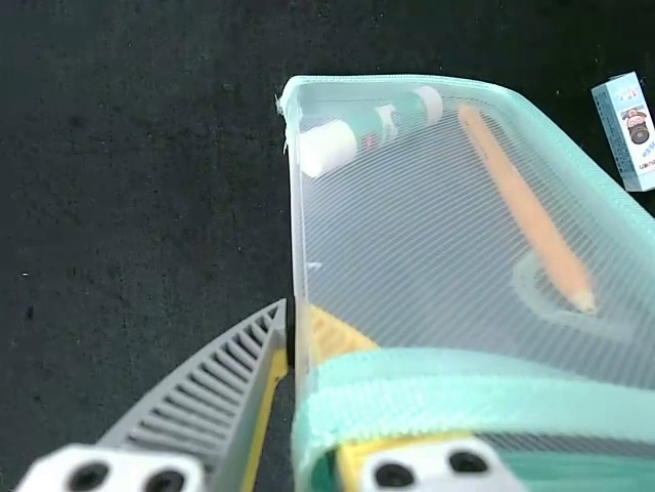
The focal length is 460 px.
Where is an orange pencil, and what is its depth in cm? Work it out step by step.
Location: (522, 210)
Opposite edges: (513, 217), (538, 201)
Size in the image = √((538 − 513)² + (217 − 201)²) = 30 px
True size ≈ 1.3 cm
Depth = focal length × true size / size in the image = 460 × 1.3 / 30 = 19.9 cm
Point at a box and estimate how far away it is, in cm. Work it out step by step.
Location: (626, 132)
Opposite edges: (612, 78), (649, 190)
Size in the image = √((649 − 612)² + (190 − 78)²) = 118 px
True size ≈ 6.1 cm
Depth = focal length × true size / size in the image = 460 × 6.1 / 118 = 23.8 cm
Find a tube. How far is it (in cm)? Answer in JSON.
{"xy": [363, 132], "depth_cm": 24.8}
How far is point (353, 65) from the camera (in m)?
0.263
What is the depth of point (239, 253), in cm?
27.8
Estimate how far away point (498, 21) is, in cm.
25.5
